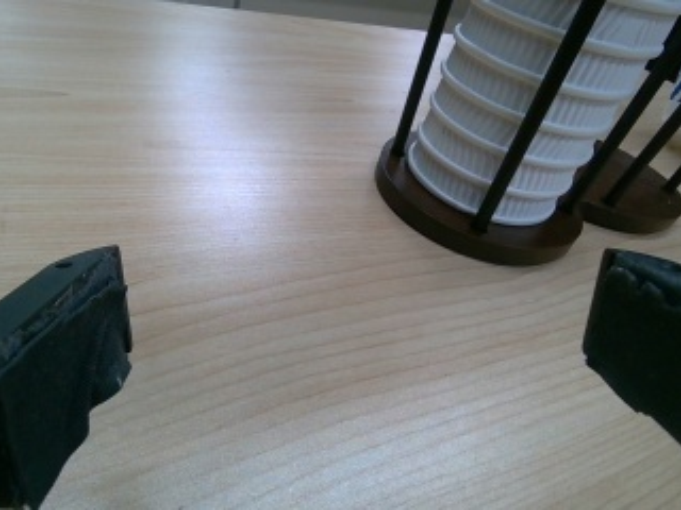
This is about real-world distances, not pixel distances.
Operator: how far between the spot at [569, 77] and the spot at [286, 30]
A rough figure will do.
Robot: roughly 0.30 m
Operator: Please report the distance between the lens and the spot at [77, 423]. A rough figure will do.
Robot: roughly 0.07 m
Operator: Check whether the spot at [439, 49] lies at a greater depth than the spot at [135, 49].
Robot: yep
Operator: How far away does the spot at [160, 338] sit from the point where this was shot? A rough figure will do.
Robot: roughly 0.14 m
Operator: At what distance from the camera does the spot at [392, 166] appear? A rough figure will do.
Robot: roughly 0.24 m
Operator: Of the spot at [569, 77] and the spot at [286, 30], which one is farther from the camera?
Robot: the spot at [286, 30]
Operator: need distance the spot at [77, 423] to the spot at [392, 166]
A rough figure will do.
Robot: roughly 0.20 m
